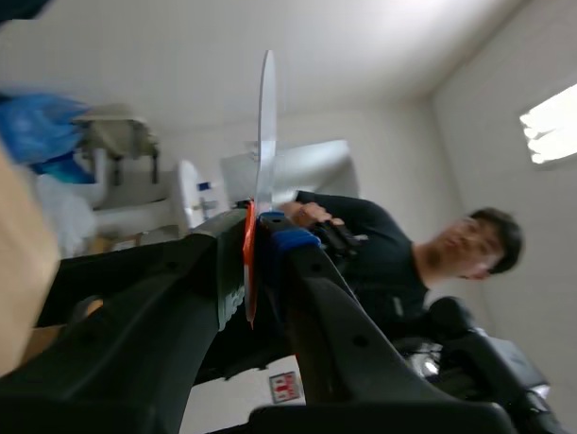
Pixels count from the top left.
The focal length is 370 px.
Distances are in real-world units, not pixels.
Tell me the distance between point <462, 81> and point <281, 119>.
3.8 feet
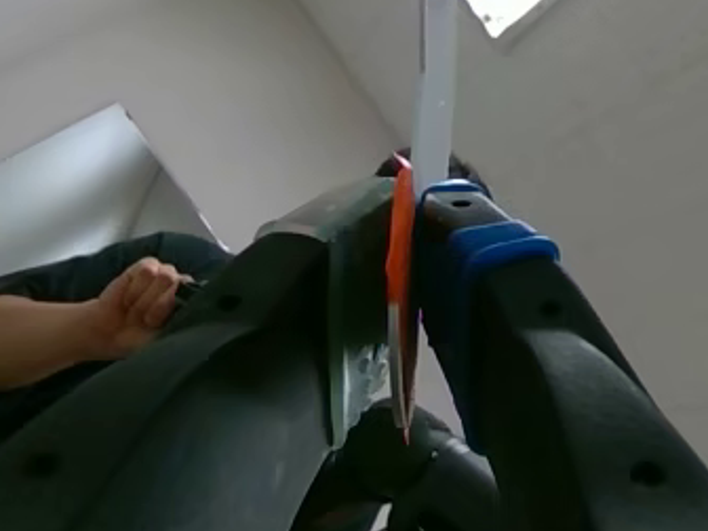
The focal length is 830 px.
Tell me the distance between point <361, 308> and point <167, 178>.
8.5 feet
